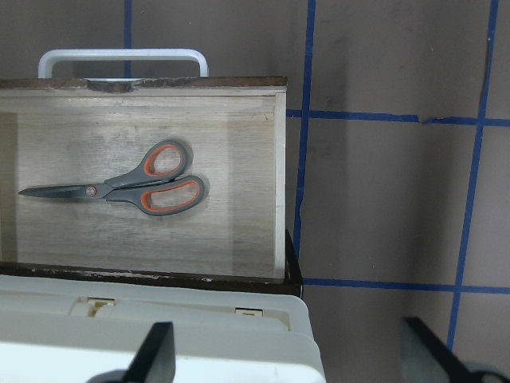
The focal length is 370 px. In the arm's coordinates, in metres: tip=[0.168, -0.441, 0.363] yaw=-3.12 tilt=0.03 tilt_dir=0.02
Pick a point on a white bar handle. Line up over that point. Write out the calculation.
White bar handle: at (50, 57)
Where the gripper would land: (276, 232)
Gap right in the picture ~ -0.258 m
Gap up in the picture ~ 0.191 m
Picture right, in the arm's axes = (cos(yaw), sin(yaw)) = (cos(-3.12), sin(-3.12)) = (-1.000, -0.022)
Picture up, in the arm's axes = (-sin(yaw), cos(yaw)) = (0.022, -1.000)
Move = gap right * picture right + gap up * picture up = -0.258 * (-1.000, -0.022) + 0.191 * (0.022, -1.000) = (0.262, -0.185) m
New position = tip + move = (0.168, -0.441) + (0.262, -0.185) = (0.430, -0.626) m
Length of the move = sqrt(0.262**2 + (-0.185)**2) = 0.321 m
Lined up to begin with (within 0.02 m)? 0.321 >= 0.02, so no
